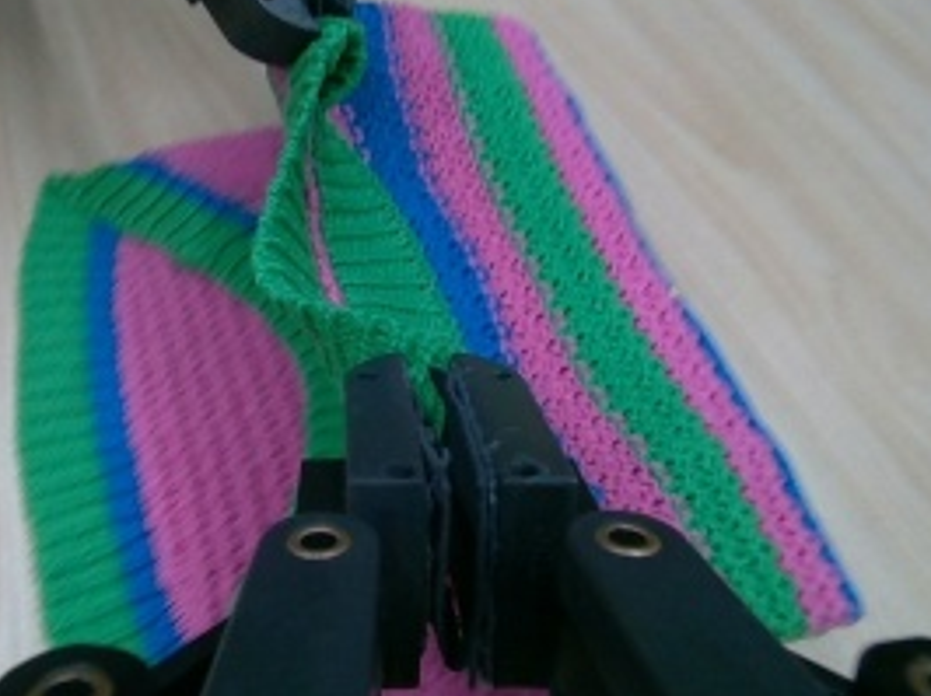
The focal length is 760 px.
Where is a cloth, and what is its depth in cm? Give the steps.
Pixel: (407, 225)
Edge pixels: (24, 340), (692, 318)
Apparent span = sqrt((692 - 24)^2 + (340 - 318)^2) = 668 px
Actual span ≈ 16.8 cm
Depth = focal length * actual span / apparent span = 760 * 16.8 / 668 = 19.1 cm
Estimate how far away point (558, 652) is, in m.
0.073
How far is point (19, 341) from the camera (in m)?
0.182
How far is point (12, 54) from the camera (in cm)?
23.3
